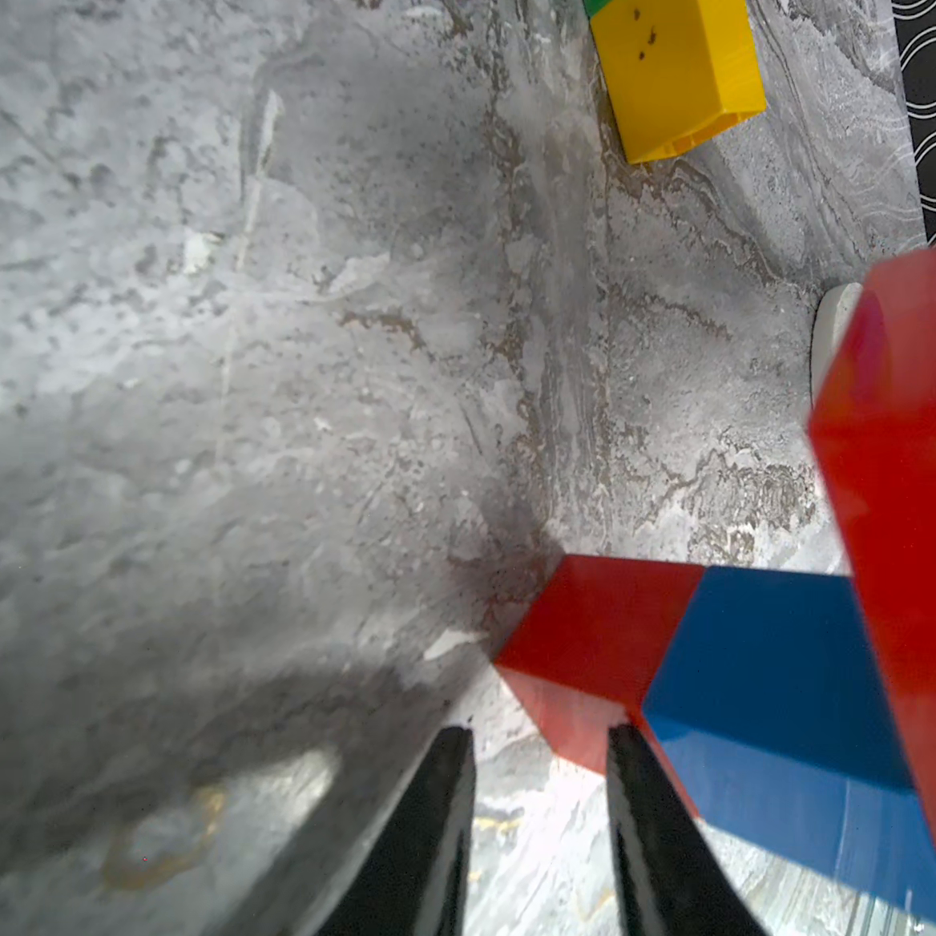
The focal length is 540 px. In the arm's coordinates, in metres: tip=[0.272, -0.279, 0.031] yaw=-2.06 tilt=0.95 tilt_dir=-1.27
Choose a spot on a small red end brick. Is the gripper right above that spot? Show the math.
Small red end brick: pixel (588, 634)
Going straight down, the gripper lands at: (471, 729)
Gap right in the picture ≈ 0.014 m
Gap up in the picture ≈ 0.019 m
Picture right, in the arm's axes = (cos(yaw), sin(yaw)) = (cos(-2.06), sin(-2.06)) = (-0.470, -0.883)
Picture up, in the arm's axes = (-sin(yaw), cos(yaw)) = (0.883, -0.470)
Move = gap right * picture right + gap up * picture up = 0.014 * (-0.470, -0.883) + 0.019 * (0.883, -0.470) = (0.010, -0.021) m
Goal = tip + move = (0.272, -0.279) + (0.010, -0.021) = (0.282, -0.300) m
Length of the move = sqrt(0.010^2 + (-0.021)^2) = 0.023 m
Lined up (within 0.02 m)? 0.023 >= 0.02, so no
